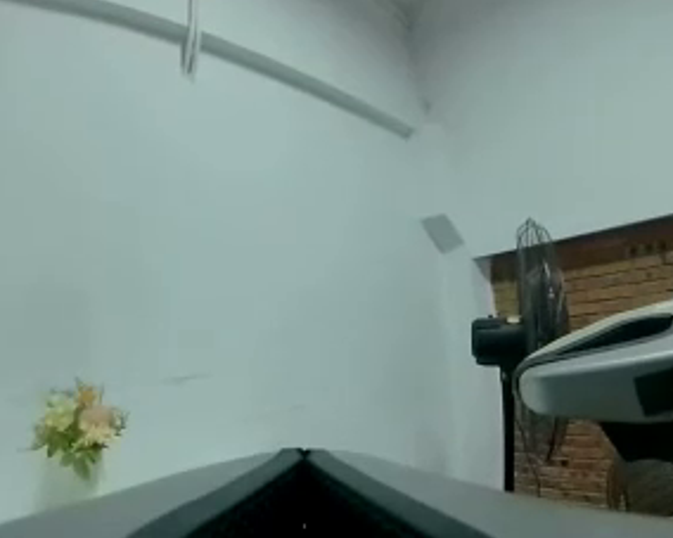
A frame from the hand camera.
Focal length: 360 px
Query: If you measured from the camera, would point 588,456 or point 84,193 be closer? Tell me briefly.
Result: It's point 84,193.
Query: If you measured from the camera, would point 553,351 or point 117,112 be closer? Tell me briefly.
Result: It's point 553,351.
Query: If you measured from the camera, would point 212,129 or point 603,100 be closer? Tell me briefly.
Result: It's point 212,129.
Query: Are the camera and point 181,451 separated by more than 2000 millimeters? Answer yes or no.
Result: No.
